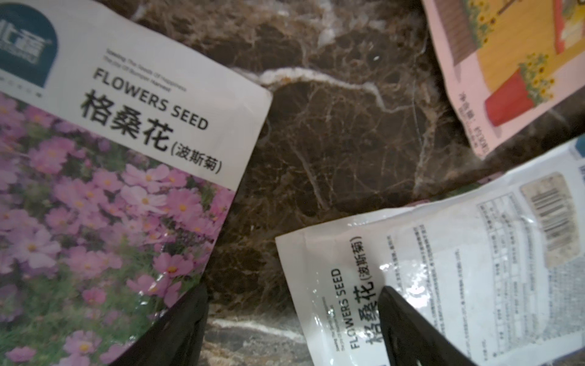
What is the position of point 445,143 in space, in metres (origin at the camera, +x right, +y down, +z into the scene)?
(0.077, -0.018, 0.101)

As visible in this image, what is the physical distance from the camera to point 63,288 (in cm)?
8.3

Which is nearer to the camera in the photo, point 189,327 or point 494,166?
point 189,327

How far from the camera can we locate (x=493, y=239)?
0.094 metres

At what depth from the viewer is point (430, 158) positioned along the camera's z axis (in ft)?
0.332

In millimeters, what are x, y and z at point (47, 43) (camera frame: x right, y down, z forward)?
(-87, -47, 73)

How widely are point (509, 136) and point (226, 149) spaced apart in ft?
0.442

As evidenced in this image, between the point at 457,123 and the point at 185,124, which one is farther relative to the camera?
the point at 457,123

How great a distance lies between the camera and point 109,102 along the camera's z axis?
78mm

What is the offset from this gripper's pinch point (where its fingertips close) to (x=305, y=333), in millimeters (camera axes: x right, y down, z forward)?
(7, 16, 1)

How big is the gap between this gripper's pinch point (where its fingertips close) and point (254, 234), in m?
0.032

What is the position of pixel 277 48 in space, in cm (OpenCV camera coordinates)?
(-0.5, -5.5, 8.9)

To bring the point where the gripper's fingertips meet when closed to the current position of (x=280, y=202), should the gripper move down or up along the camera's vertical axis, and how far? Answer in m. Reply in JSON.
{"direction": "up", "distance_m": 0.042}

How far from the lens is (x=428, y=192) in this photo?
0.103m

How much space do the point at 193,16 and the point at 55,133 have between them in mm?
67

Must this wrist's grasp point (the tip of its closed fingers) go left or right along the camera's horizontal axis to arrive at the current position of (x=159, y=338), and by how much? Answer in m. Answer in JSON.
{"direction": "left", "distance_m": 0.042}

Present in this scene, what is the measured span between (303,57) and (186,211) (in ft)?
0.264

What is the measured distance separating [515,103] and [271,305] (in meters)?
0.150

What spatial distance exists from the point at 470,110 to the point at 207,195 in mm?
125

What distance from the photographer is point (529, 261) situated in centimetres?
9.6

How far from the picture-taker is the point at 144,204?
0.083 metres

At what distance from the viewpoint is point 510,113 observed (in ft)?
0.325

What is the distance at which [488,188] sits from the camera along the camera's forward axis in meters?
0.097

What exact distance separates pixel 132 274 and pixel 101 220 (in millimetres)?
24
